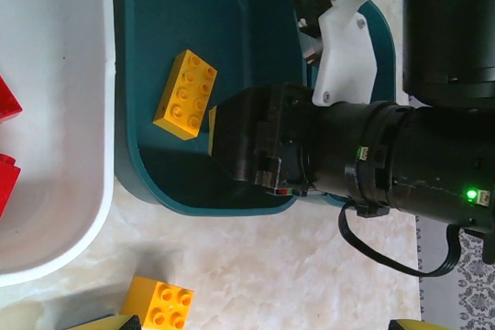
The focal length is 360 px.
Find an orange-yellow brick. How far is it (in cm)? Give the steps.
Position in the image: (160, 303)
Edge pixels: (126, 297), (187, 314)
Size in the image = √((187 − 126)² + (314 − 297)²) = 63 px
Real size ≈ 4.6 cm
Distance from the camera = focal length × real size / size in the image = 360 × 4.6 / 63 = 26.3 cm
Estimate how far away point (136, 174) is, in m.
0.21
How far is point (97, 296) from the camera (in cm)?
25.4
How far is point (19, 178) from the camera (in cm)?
22.1
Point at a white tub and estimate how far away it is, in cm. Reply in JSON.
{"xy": [44, 31], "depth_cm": 23.2}
